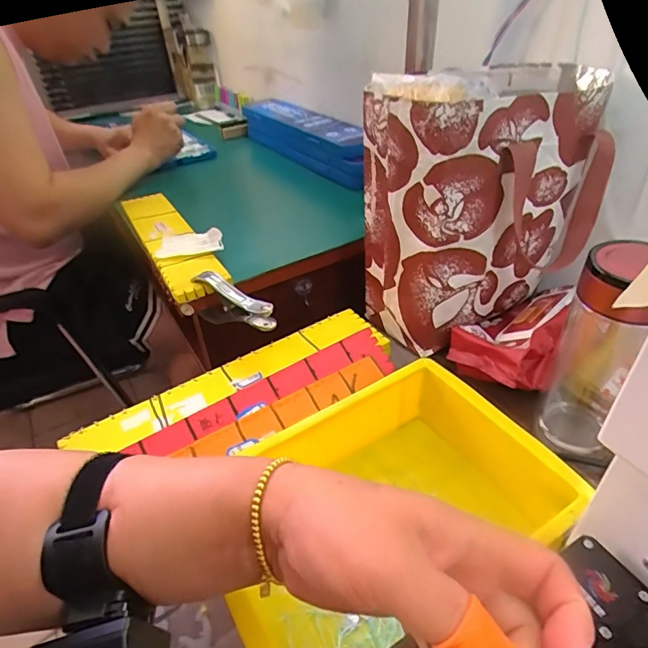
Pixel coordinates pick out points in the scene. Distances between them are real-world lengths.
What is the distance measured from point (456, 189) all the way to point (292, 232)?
892mm

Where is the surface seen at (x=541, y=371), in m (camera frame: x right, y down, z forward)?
(0.214, 0.047, 0.442)

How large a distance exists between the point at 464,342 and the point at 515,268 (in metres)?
0.105

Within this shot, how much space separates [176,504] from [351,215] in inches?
36.10

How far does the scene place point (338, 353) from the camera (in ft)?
1.662

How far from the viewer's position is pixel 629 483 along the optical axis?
9.36 inches

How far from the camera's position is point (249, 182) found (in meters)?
1.221

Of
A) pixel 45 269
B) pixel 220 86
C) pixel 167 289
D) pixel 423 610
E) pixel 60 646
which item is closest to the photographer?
pixel 423 610

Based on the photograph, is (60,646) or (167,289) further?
(167,289)

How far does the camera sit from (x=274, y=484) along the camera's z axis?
21.5cm

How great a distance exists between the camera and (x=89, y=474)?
0.262 metres

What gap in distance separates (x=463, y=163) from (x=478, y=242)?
0.275 ft

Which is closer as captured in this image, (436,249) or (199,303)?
(436,249)

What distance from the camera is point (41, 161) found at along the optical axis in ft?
2.603

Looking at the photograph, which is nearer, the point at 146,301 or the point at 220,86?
the point at 146,301

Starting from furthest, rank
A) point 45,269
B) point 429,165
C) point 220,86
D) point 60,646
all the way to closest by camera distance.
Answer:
point 220,86 > point 45,269 > point 429,165 > point 60,646

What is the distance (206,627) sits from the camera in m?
0.328

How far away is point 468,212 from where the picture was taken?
0.450m

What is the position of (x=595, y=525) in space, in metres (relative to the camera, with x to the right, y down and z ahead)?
(0.157, 0.116, 0.261)

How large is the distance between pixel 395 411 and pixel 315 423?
0.307 ft

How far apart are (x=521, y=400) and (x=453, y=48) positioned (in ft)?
1.459

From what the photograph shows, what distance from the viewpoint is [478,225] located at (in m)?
0.457

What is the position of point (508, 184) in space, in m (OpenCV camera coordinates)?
(0.175, -0.132, 0.427)
